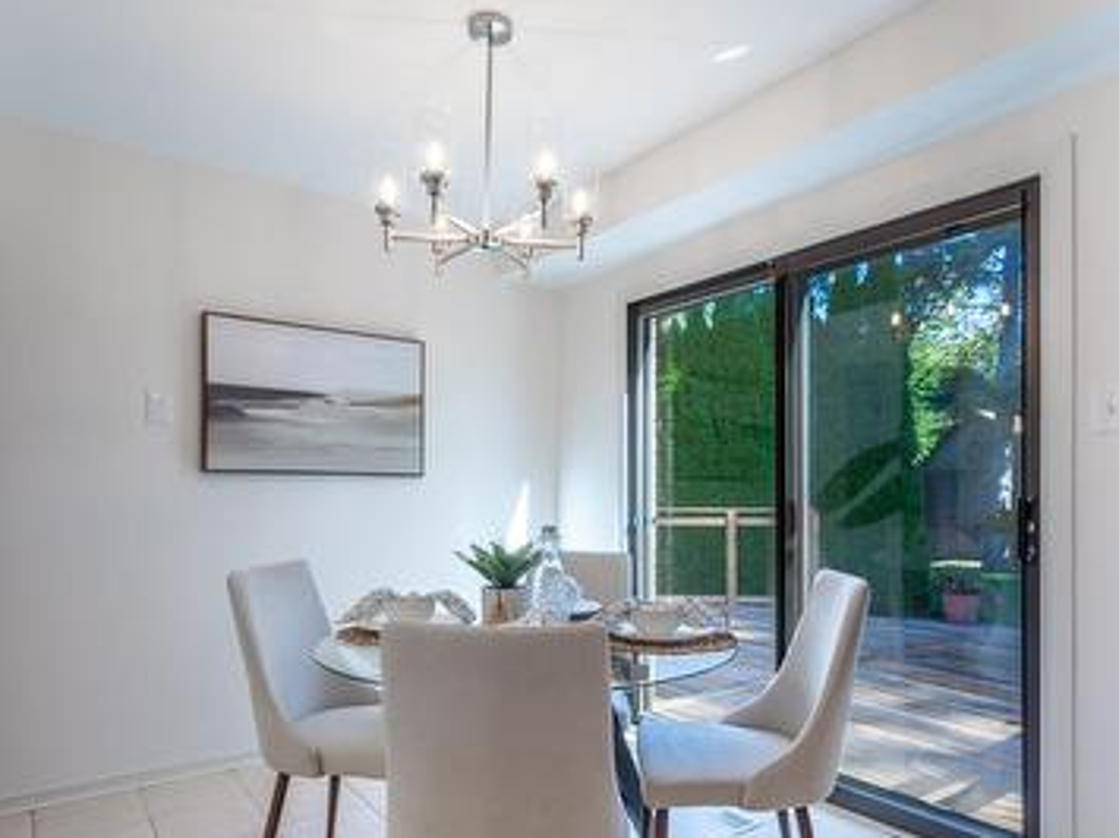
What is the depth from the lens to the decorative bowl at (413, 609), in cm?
206.4
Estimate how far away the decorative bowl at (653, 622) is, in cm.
192.3
